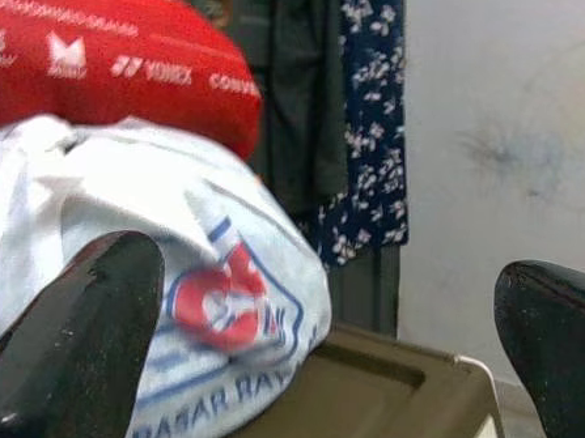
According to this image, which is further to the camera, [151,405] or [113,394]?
[151,405]

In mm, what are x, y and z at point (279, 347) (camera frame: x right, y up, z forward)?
(-10, -96, 395)

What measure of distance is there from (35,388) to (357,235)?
118.2 cm

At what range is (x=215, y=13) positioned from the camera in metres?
0.848

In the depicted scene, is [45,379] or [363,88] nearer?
[45,379]

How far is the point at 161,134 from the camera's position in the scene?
1.517 ft

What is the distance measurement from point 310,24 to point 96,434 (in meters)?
0.956

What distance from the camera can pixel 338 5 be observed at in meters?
0.945

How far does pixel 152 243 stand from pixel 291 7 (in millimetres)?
917

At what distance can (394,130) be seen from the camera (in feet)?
4.047

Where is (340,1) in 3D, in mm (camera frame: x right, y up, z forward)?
(95, 427, 1055)

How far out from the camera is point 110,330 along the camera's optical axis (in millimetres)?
75

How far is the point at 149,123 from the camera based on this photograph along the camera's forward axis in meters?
0.474

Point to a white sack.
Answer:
(185, 373)

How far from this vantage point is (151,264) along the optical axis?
0.094m

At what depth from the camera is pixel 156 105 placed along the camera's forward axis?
47.8 cm

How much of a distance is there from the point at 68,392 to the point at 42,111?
40.0 cm

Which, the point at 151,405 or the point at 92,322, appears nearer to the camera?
the point at 92,322
